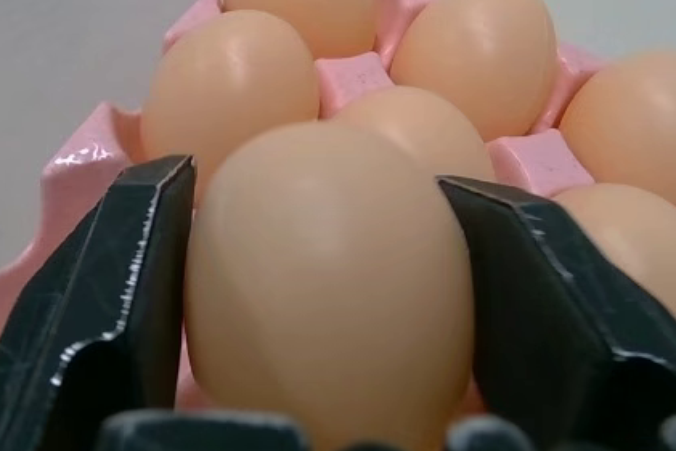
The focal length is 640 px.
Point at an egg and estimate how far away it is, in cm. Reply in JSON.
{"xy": [329, 286], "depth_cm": 7.2}
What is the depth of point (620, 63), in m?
0.153
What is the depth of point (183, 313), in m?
0.082
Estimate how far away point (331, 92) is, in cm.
14.0
